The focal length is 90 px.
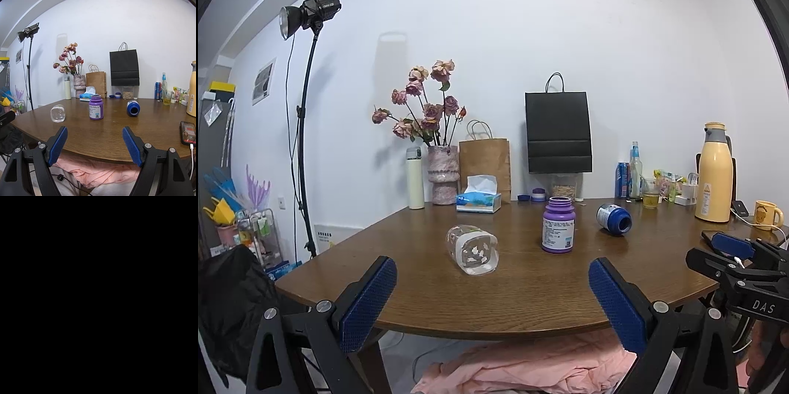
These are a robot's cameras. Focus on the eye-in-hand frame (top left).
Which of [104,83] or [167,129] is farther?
[104,83]

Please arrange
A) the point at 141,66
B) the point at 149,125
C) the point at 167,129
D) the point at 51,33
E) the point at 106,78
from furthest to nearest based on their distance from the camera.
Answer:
the point at 51,33, the point at 106,78, the point at 141,66, the point at 149,125, the point at 167,129

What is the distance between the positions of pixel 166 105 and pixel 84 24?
1245 mm

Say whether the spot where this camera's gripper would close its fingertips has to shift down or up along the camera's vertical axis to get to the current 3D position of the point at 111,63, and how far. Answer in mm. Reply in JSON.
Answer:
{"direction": "up", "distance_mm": 360}

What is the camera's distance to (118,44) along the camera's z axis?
833 mm

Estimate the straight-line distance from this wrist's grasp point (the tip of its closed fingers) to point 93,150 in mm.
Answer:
113

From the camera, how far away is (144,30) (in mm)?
705

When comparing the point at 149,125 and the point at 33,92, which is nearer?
the point at 149,125

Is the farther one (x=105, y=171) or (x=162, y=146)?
(x=105, y=171)

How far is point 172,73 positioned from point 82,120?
3.173 ft

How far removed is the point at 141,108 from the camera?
52.9 cm

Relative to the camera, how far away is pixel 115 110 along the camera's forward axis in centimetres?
51.6

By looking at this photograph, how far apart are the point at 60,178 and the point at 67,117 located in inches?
11.23

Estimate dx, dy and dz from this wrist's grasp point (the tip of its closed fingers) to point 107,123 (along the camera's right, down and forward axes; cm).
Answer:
(4.1, 5.7, 22.6)

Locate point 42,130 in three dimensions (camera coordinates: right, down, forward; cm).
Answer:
(-20.8, 12.0, 29.0)

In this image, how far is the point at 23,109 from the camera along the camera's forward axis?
1492 millimetres

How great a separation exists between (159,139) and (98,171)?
21.2 centimetres

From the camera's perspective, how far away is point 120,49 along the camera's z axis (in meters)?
0.842

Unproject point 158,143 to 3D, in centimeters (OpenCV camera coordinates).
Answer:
(17.1, 12.3, 19.3)

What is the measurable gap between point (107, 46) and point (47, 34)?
1078mm

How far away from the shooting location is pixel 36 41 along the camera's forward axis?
1182 mm

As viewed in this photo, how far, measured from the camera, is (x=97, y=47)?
0.909 metres

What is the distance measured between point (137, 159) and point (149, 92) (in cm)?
91.9

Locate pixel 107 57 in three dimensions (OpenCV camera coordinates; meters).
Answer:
(0.102, -0.426, 0.900)

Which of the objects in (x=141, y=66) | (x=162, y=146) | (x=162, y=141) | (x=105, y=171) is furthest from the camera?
(x=141, y=66)

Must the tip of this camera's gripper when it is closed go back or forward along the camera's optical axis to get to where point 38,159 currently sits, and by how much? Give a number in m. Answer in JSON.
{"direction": "back", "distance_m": 0.079}

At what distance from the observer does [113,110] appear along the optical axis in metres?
0.510
